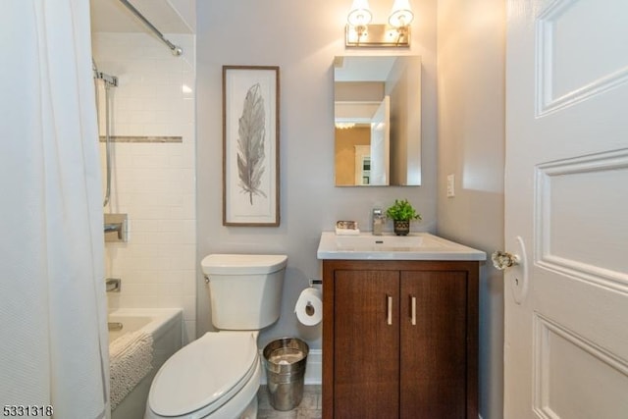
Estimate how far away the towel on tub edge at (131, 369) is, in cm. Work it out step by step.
Edges: (148, 331), (111, 409)
Real span: about 38.0 cm
Span in the image = sqrt((148 - 111)^2 + (409 - 331)^2) = 86 px
Focal length: about 260 px
Depth = focal length * real span / span in the image = 260 * 38.0 / 86 = 114.9 cm
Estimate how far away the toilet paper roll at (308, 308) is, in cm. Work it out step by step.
Edges: (308, 287), (308, 326)
Real span: about 19.4 cm
Span in the image = 326 - 287 = 39 px
Depth = focal length * real span / span in the image = 260 * 19.4 / 39 = 129.3 cm
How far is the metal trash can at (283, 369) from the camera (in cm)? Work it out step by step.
Edges: (285, 337), (285, 411)
Real span: about 39.1 cm
Span in the image = 411 - 337 = 74 px
Depth = focal length * real span / span in the image = 260 * 39.1 / 74 = 137.4 cm
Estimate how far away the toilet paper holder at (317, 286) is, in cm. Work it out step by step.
Edges: (316, 278), (311, 315)
Real span: about 20.1 cm
Span in the image = sqrt((316 - 311)^2 + (315 - 278)^2) = 37 px
Depth = focal length * real span / span in the image = 260 * 20.1 / 37 = 141.2 cm
